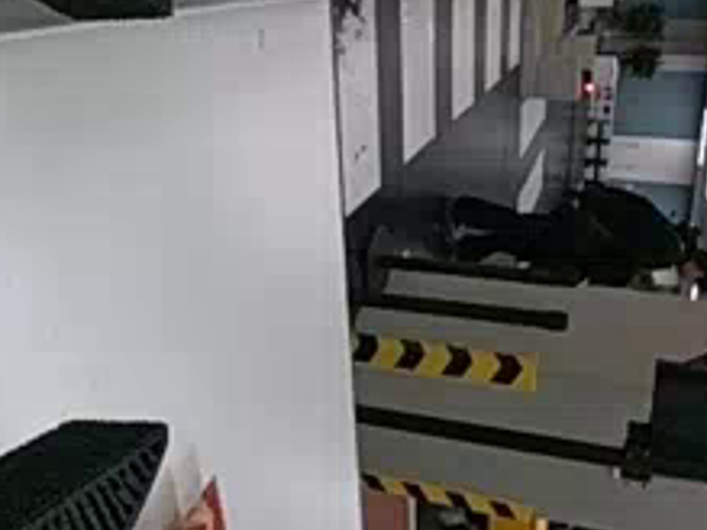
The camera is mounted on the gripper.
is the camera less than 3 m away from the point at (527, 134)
no

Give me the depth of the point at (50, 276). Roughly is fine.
0.4 m

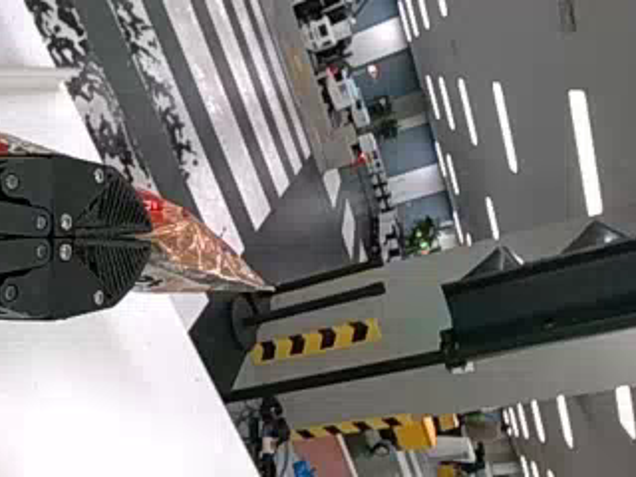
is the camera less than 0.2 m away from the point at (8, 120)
no

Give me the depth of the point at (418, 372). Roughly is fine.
2.5 m

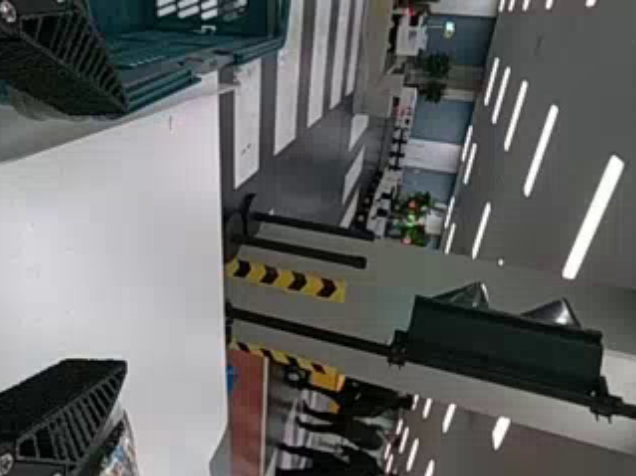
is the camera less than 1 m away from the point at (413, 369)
no

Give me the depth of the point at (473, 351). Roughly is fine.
1.8 m

